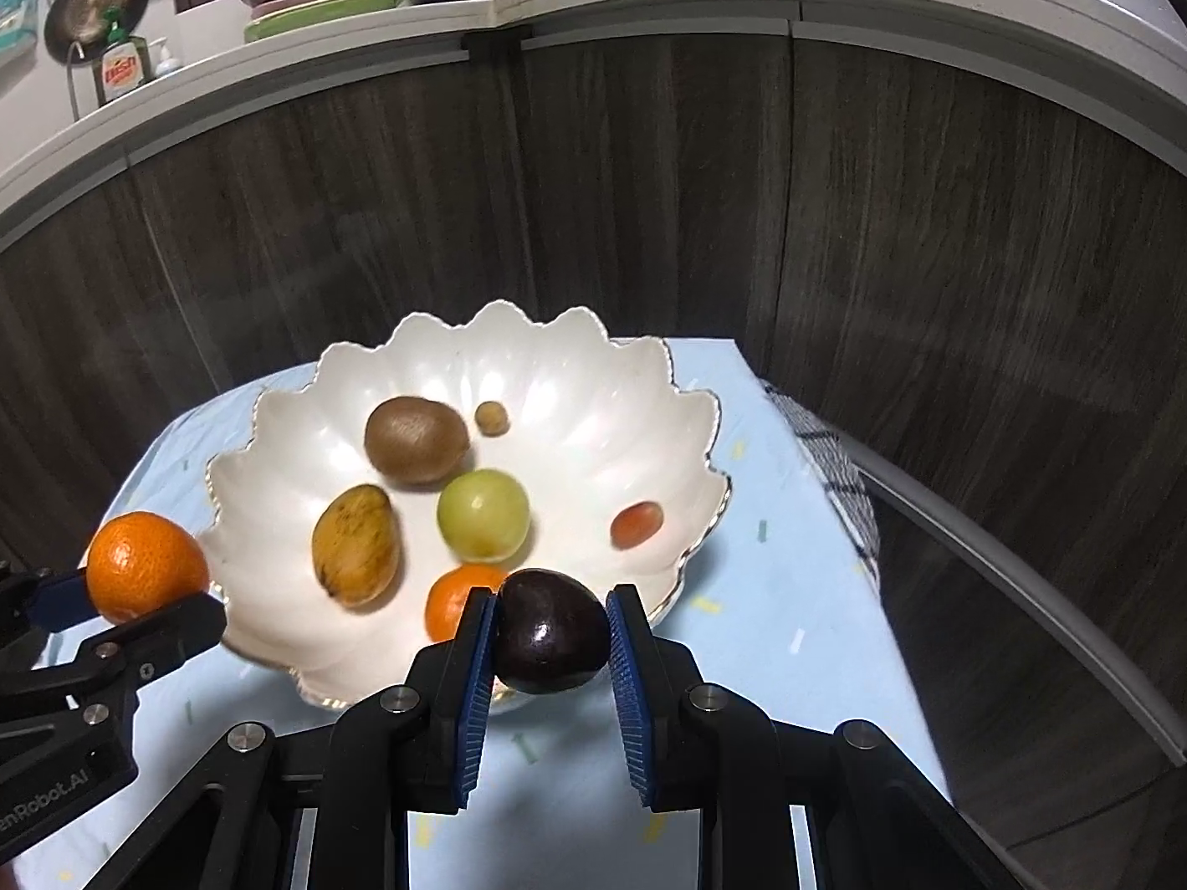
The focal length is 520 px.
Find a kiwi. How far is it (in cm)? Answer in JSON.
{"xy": [416, 441], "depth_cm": 28.7}
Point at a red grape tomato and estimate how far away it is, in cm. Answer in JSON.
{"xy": [636, 524], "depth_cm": 25.0}
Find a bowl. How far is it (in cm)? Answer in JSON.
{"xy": [626, 408], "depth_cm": 30.7}
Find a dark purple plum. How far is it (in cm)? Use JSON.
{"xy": [550, 633], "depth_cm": 10.2}
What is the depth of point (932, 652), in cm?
37.0
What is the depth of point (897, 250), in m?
0.27
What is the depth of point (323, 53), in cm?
35.4
